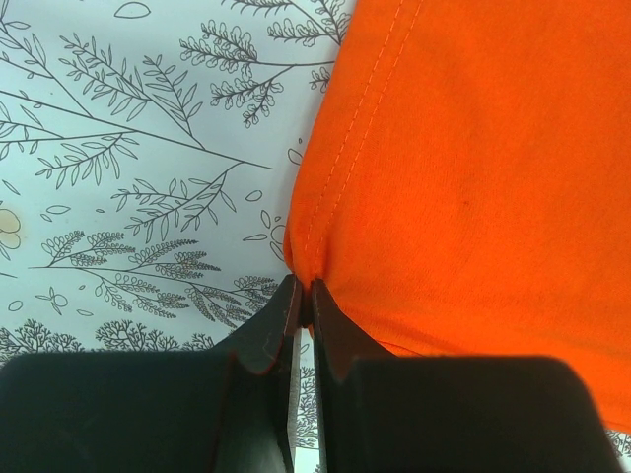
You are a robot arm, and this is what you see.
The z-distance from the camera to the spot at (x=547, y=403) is 31 mm.
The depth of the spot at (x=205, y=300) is 156 mm.
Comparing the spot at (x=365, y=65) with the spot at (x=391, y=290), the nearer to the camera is the spot at (x=365, y=65).
